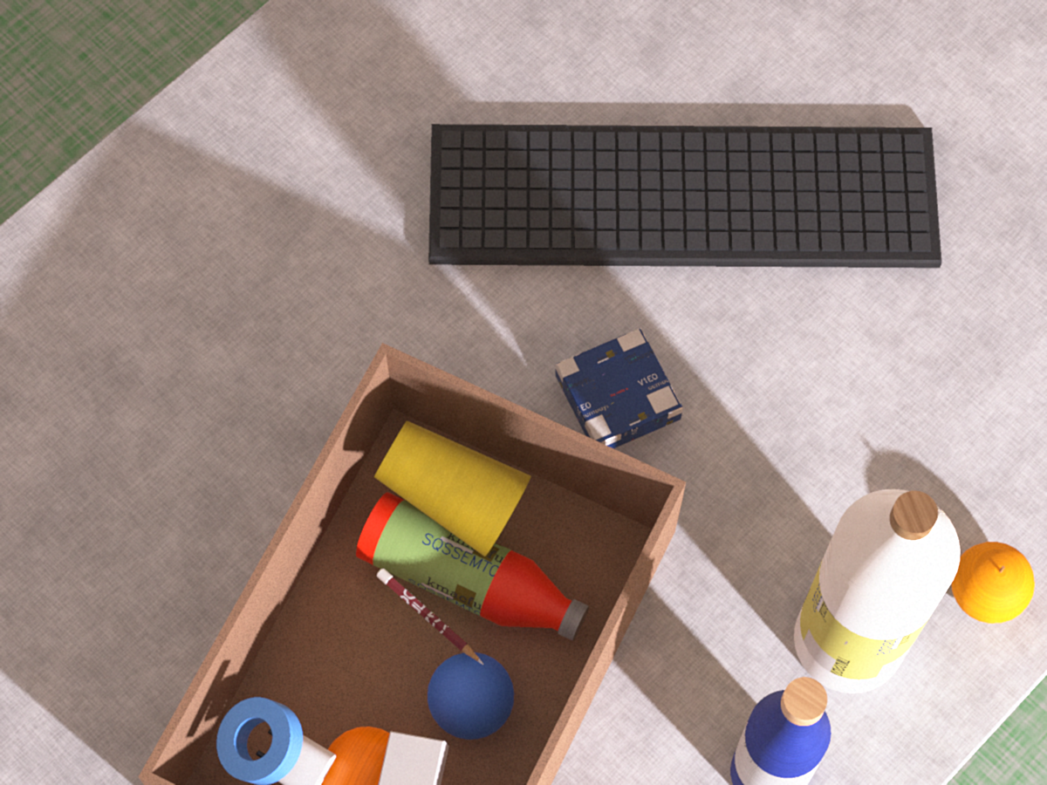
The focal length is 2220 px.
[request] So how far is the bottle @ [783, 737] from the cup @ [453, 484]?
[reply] ~0.32 m
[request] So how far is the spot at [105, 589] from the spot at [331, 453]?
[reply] ~0.23 m
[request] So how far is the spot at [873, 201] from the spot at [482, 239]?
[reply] ~0.34 m
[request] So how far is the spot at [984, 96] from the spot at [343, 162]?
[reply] ~0.57 m
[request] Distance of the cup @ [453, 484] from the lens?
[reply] ~1.68 m
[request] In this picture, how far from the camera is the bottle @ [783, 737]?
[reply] ~1.56 m
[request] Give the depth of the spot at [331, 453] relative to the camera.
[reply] ~1.70 m
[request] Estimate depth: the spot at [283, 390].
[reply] ~1.84 m
